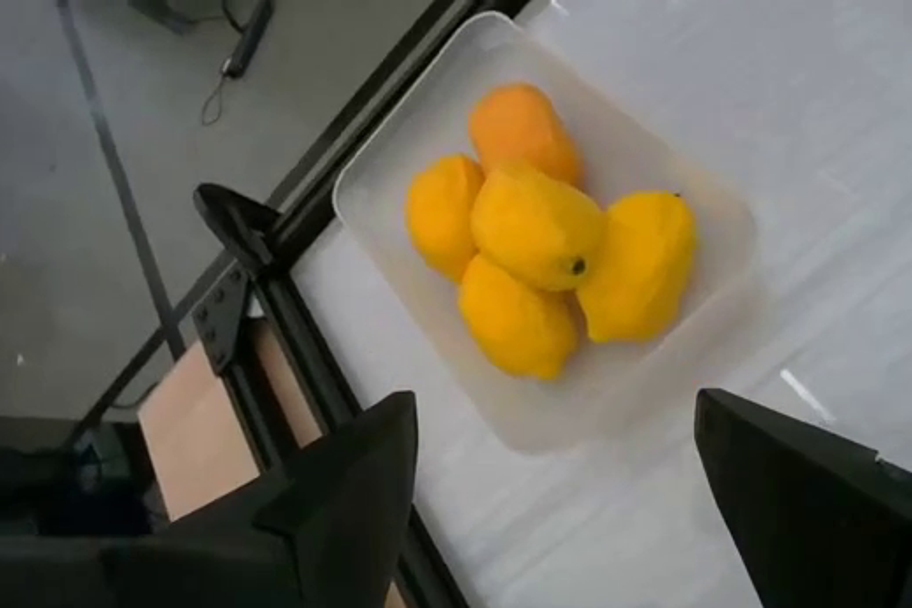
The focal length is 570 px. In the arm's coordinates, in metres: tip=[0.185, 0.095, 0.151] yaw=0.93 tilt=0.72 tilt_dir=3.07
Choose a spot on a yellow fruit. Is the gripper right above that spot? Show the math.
Yellow fruit: pixel (517, 315)
Going straight down, the gripper lands at: (684, 443)
Error right in the picture ≈ -0.060 m
Error up in the picture ≈ 0.056 m
Picture right, in the arm's axes = (cos(yaw), sin(yaw)) = (cos(0.93), sin(0.93)) = (0.598, 0.802)
Picture up, in the arm's axes = (-sin(yaw), cos(yaw)) = (-0.802, 0.598)
Move = error right × picture right + error up × picture up = -0.060 × (0.598, 0.802) + 0.056 × (-0.802, 0.598) = (-0.081, -0.015) m
Target = tip + move = (0.185, 0.095) + (-0.081, -0.015) = (0.104, 0.080) m
Length of the move = √((-0.081)² + (-0.015)²) = 0.082 m
Lined up (within 0.02 m)? 0.082 ≥ 0.02, so no
